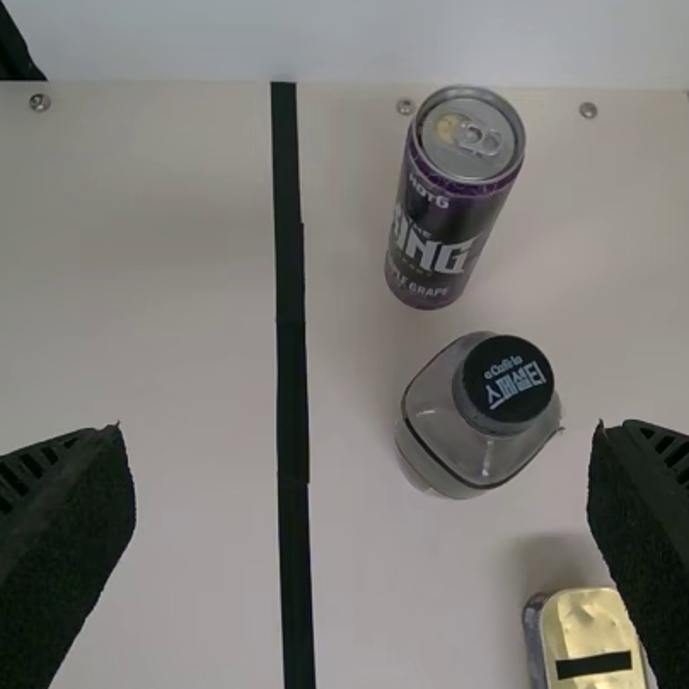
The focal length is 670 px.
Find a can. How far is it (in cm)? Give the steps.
Position in the image: (466, 135)
Edge pixels: (397, 188), (500, 206)
Size in pixels = √((500 − 397)² + (206 − 188)²) = 105 px
Physical size ≈ 5.4 cm
Distance = focal length × physical size ÷ size in pixels = 670 × 5.4 ÷ 105 = 34.5 cm
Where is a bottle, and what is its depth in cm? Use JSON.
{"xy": [481, 405], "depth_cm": 26.9}
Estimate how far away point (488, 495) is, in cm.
42.6
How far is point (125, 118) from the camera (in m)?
0.466
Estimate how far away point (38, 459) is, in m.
0.091
